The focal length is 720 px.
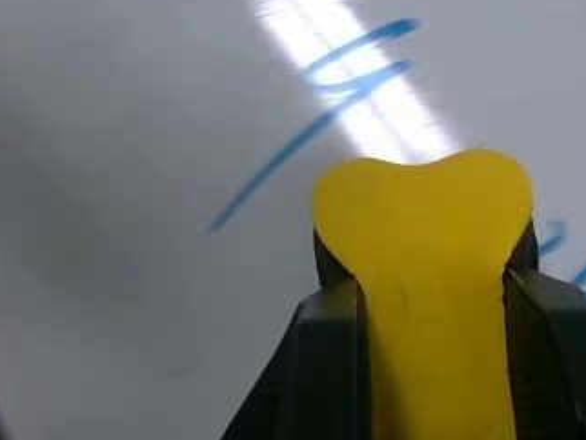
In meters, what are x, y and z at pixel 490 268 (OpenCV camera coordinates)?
(0.028, 0.007, 0.098)

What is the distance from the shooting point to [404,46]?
173 mm

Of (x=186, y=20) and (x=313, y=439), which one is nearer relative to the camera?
(x=313, y=439)

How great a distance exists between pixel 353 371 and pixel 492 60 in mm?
117

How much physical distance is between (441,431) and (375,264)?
2.5 cm

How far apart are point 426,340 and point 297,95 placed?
0.315 ft

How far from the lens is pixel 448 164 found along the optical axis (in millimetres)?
107

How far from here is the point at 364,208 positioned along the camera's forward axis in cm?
10.3

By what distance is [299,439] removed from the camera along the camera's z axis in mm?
66

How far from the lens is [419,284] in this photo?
98mm

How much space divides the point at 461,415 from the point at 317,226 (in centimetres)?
3.4

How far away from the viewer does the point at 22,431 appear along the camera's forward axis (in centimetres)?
16.9

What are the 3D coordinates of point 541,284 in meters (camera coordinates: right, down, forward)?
(0.031, 0.008, 0.087)

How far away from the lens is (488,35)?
0.169 metres

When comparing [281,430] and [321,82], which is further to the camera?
[321,82]

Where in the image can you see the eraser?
(430, 399)

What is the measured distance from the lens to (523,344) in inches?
3.30
